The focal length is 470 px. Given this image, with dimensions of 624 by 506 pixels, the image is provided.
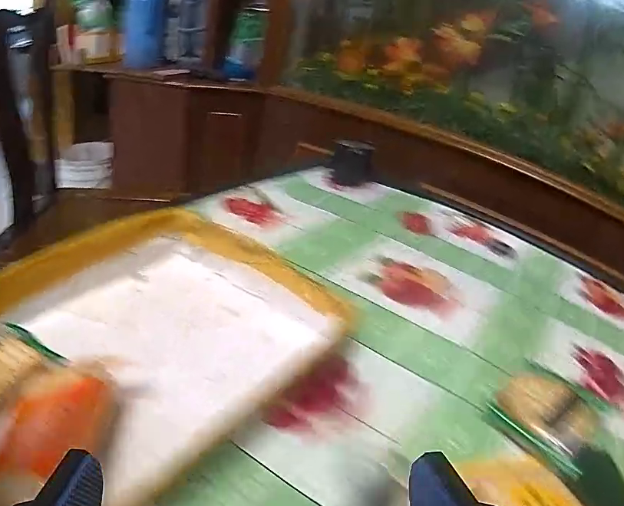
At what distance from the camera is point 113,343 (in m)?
0.299

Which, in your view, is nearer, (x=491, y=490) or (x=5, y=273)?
(x=491, y=490)

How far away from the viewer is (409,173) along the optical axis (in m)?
1.334

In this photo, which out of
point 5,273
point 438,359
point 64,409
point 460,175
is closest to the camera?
point 64,409

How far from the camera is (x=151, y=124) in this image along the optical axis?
5.085 feet

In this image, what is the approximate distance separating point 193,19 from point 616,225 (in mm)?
1490

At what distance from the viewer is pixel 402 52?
1.268 meters

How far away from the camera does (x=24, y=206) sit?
95.8cm

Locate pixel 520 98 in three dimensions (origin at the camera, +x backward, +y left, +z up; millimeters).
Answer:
(-1174, -578, 441)

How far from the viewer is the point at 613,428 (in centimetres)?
31.2

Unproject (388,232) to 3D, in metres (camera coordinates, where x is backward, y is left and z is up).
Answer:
(-0.541, -0.088, 0.024)

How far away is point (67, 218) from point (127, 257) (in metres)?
0.809

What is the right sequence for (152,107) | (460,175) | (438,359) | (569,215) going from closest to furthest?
1. (438,359)
2. (569,215)
3. (460,175)
4. (152,107)

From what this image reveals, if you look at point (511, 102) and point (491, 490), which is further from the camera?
point (511, 102)

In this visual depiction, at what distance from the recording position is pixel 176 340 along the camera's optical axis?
0.312 metres

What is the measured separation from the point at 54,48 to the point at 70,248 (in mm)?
1964

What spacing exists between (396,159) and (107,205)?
2.622 feet

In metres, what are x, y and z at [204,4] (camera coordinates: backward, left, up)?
(-1.480, 0.344, 0.896)

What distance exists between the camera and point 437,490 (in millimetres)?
92

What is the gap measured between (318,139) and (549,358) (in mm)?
1165

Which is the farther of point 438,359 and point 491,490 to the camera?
point 438,359

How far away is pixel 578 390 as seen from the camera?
34.8 cm

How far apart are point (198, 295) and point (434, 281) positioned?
23.2 cm
